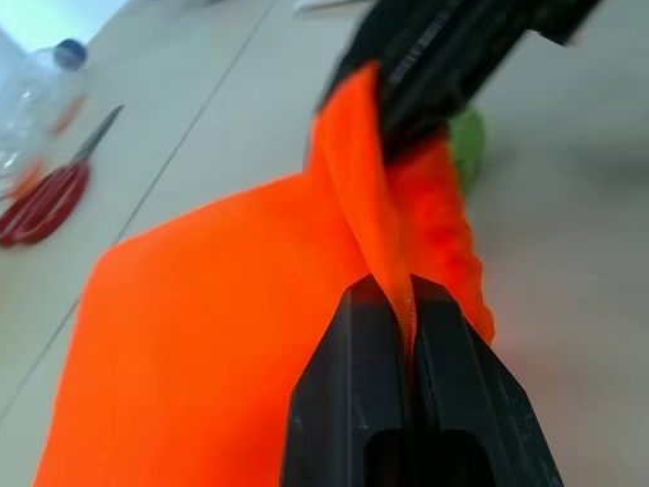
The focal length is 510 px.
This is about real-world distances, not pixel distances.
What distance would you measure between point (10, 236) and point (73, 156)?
93 mm

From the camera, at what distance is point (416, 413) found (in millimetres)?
66

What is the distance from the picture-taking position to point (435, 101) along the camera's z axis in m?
0.108

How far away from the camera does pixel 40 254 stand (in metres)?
0.356

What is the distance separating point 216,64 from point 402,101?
0.354m

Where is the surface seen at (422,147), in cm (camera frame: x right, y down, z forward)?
(2.2, -2.2, 11.5)

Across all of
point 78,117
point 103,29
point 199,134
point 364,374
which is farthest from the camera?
point 103,29

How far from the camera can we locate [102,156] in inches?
16.42

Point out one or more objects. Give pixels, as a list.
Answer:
- green ring [466, 145]

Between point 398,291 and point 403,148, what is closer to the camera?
point 398,291

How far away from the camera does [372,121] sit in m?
0.106

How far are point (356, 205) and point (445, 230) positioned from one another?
33 millimetres

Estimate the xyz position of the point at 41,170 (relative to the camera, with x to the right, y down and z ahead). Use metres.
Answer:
(-0.256, -0.066, 0.465)

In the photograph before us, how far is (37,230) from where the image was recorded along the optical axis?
1.211ft

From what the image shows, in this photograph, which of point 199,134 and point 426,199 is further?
point 199,134

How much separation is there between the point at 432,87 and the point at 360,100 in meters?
0.016

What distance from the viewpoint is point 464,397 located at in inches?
2.46

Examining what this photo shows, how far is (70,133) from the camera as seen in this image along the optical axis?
49.4 centimetres
